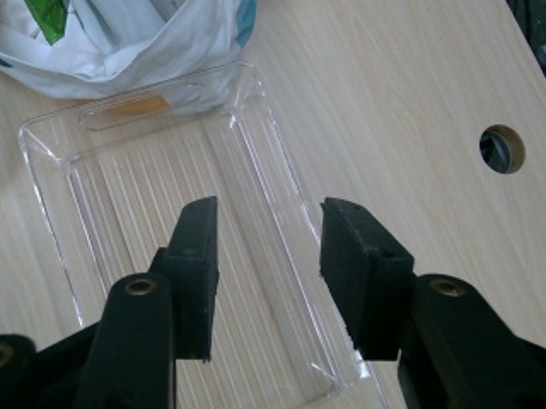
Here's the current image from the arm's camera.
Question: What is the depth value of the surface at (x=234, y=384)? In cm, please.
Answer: Depth: 28.8 centimeters.

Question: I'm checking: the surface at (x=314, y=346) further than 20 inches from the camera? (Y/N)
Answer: N.

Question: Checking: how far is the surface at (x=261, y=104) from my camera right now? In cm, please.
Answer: Somewhere near 33.0 centimeters.

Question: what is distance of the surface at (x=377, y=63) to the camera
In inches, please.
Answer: Around 14.3 inches.

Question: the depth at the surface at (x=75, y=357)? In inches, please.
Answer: Roughly 2.4 inches from the viewpoint.

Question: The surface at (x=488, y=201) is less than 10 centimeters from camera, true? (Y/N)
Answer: N.

